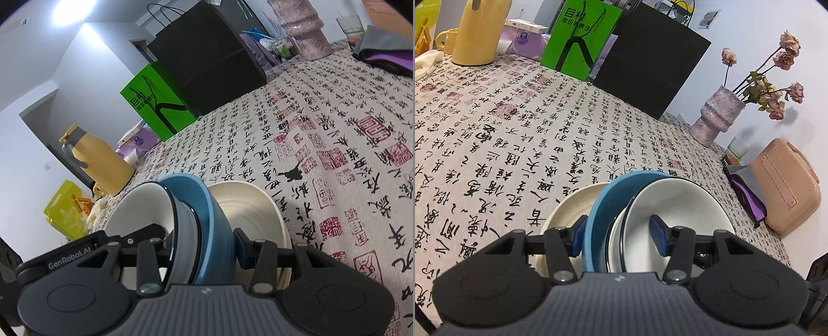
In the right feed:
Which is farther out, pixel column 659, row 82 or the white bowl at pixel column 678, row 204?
That's pixel column 659, row 82.
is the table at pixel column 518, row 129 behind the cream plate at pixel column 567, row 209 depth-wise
yes
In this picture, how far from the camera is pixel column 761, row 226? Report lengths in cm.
50.2 centimetres, roughly.
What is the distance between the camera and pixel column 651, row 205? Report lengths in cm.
It's 15.1 centimetres away.
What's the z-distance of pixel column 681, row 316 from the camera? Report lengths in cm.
4.0 centimetres.
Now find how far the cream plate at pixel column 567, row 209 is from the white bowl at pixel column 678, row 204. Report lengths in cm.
Estimated: 11.2 centimetres.
